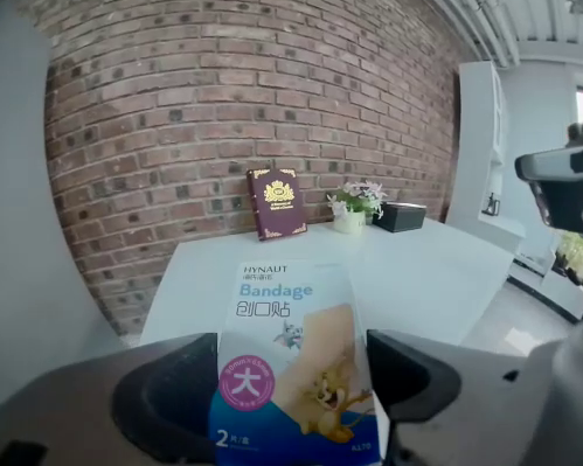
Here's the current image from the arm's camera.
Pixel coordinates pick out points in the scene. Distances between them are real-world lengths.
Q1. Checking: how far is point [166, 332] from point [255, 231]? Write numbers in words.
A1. forty-four centimetres

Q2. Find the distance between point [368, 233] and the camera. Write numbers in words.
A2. sixty-two centimetres

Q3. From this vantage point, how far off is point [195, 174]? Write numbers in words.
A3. fifty centimetres

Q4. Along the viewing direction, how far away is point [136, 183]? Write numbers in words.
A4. forty-three centimetres

